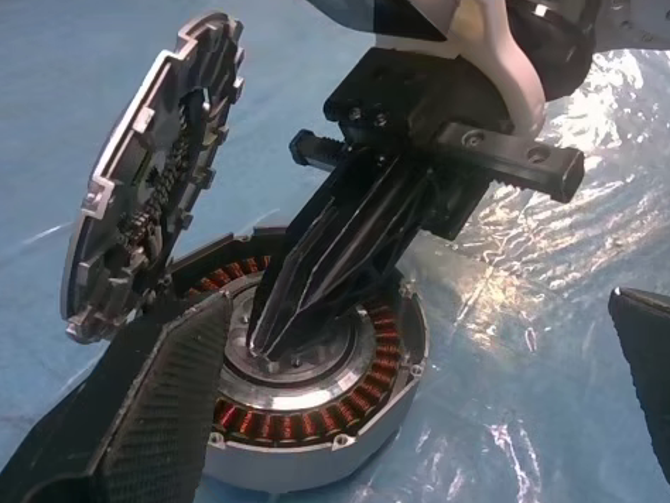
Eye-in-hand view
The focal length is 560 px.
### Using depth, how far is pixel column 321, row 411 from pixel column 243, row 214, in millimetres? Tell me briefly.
approx 129 mm

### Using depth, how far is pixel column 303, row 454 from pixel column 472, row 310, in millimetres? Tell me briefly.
approx 111 mm

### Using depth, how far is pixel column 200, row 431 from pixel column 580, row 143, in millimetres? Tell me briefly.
approx 349 mm

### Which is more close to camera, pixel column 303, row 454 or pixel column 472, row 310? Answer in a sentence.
It's pixel column 303, row 454.

